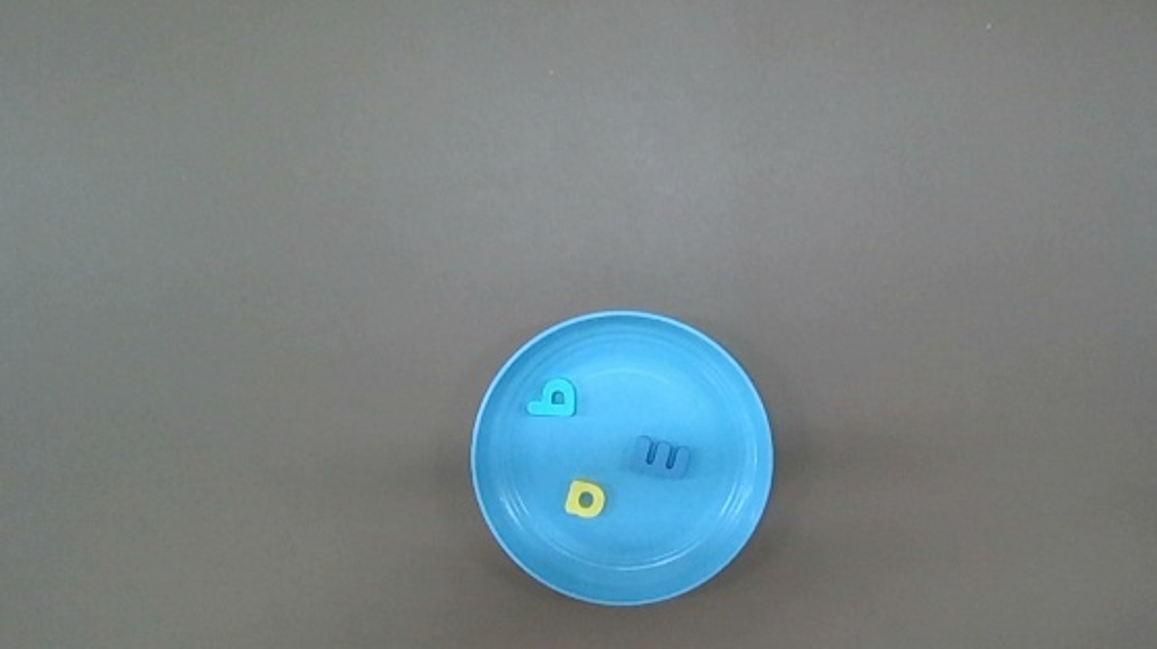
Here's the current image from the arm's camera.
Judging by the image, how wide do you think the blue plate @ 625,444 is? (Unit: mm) 197 mm or so.
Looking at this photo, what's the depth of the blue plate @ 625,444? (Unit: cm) The depth is 54.5 cm.
